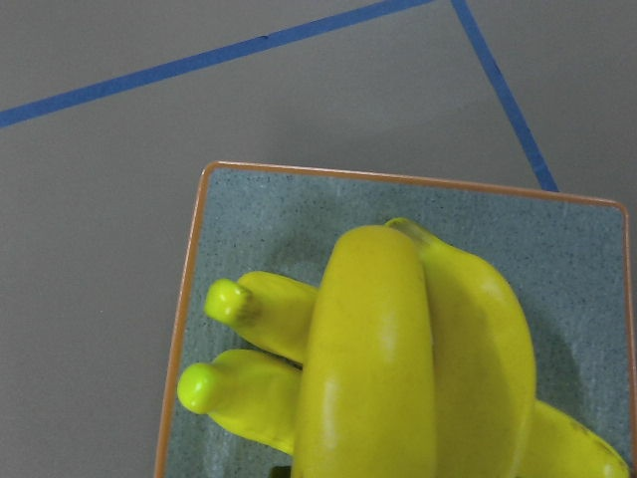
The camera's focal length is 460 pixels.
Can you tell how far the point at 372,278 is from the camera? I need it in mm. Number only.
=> 132
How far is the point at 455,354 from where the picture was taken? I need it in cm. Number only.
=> 14.9
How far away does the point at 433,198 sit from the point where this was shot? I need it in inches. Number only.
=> 9.0
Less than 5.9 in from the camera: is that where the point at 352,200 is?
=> no
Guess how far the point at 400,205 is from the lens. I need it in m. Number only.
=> 0.227
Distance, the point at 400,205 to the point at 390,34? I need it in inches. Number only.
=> 5.8
